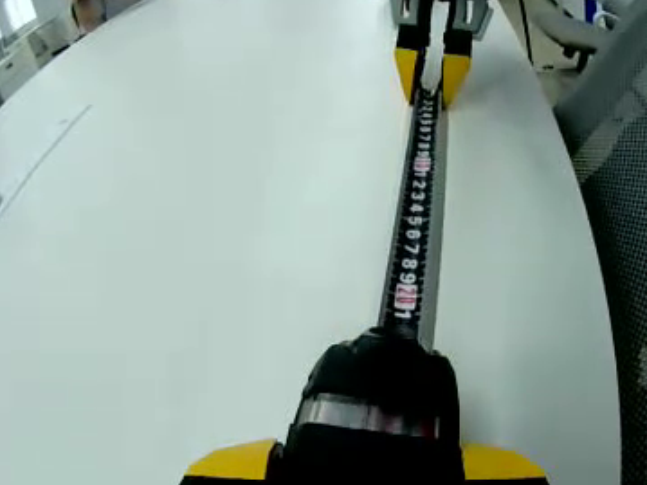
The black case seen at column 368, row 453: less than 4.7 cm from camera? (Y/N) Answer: N
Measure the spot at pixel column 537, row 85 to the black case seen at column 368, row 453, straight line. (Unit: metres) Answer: It's about 0.390 m.
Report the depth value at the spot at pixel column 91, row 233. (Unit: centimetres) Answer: The depth is 28.2 cm.
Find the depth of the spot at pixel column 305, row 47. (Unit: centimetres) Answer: Roughly 44.3 cm from the viewpoint.
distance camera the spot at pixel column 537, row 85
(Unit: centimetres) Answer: 32.8 cm, roughly.
